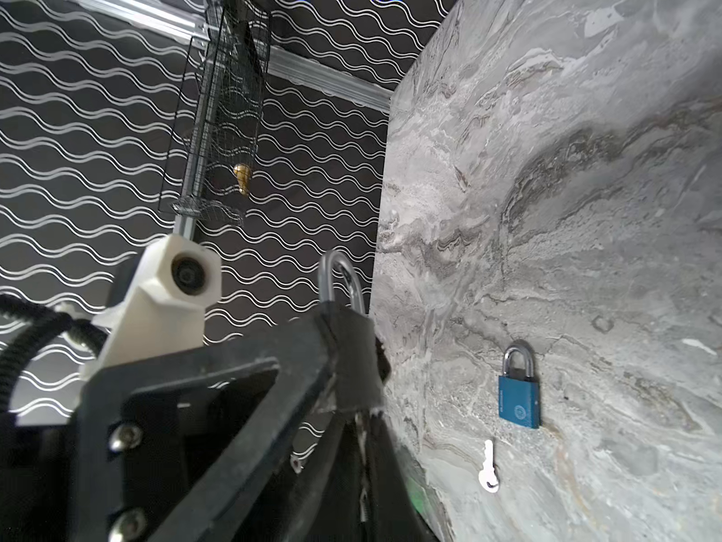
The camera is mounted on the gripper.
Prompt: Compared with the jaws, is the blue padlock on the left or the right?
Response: right

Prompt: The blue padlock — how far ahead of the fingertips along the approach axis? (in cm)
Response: 12.4

